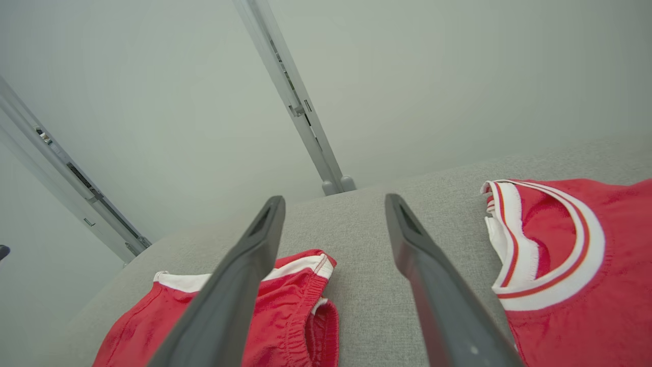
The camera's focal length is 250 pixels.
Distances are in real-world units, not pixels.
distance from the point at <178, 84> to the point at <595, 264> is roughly ninety-four centimetres
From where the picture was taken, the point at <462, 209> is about thirty centimetres away.
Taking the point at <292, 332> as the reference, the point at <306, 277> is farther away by five centimetres.
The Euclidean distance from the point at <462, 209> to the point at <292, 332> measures twenty-three centimetres.
